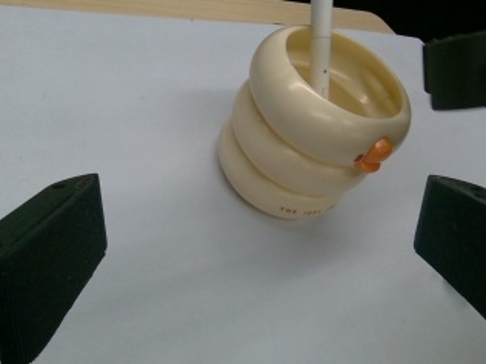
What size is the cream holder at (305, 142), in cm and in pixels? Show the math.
Real size ≈ 12.5 cm
Edge pixels: (270, 213), (355, 44)
Size in pixels = √((355 − 270)² + (213 − 44)²) = 189 px
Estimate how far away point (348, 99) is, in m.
0.238
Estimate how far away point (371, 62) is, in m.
0.218
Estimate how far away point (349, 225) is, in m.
0.261
